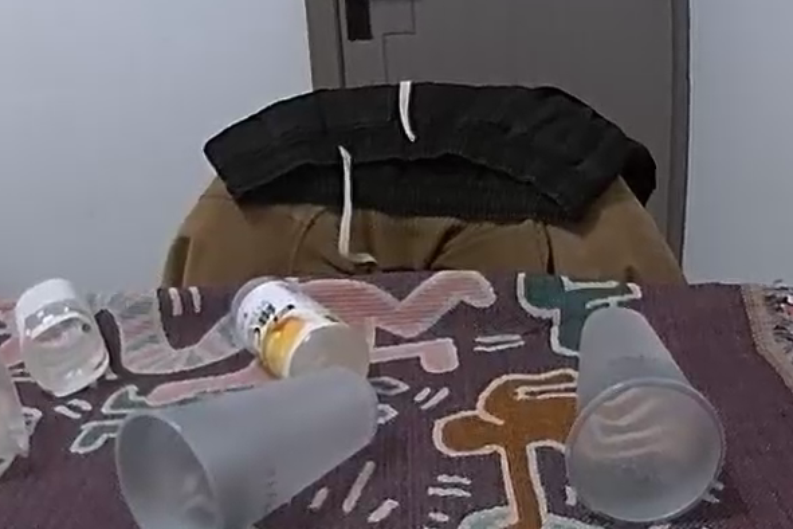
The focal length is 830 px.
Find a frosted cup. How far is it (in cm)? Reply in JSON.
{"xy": [204, 467], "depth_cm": 39.8}
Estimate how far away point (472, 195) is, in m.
0.857
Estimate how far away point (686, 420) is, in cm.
40.4
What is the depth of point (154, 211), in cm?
197.9
